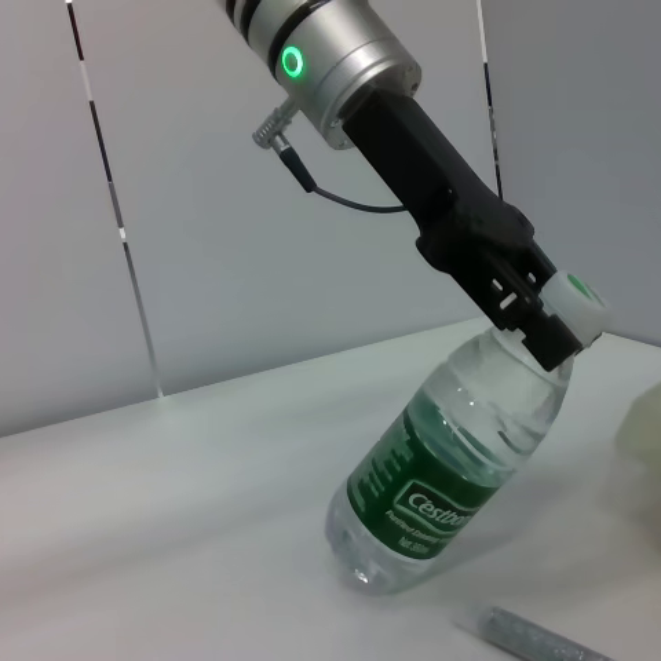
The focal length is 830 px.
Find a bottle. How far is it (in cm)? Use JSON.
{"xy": [485, 409], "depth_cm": 37.4}
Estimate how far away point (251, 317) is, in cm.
87.3
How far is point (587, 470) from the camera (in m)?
0.525
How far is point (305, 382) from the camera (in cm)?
80.8
